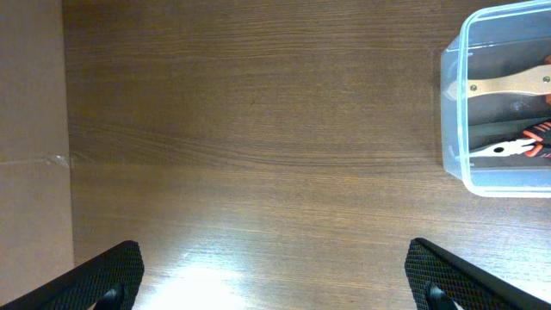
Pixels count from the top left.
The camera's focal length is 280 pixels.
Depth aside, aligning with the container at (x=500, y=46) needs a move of 28.3 centimetres right and 4.3 centimetres up.
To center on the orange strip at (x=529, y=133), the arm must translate right.
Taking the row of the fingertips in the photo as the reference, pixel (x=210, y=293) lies below it.
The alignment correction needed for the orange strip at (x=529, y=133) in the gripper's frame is 30.8 centimetres right and 5.2 centimetres down.
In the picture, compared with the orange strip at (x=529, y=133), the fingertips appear lower.
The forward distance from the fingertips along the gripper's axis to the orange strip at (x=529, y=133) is 24.6 centimetres.
